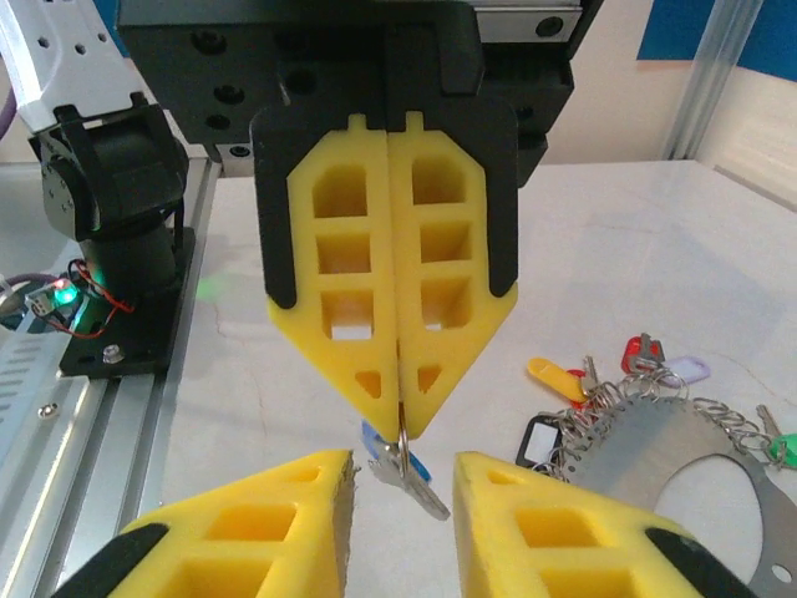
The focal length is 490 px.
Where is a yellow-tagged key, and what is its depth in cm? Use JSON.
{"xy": [557, 379], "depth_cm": 34.0}
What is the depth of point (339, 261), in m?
0.10
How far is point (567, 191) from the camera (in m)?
0.63
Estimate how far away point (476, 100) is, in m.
0.10
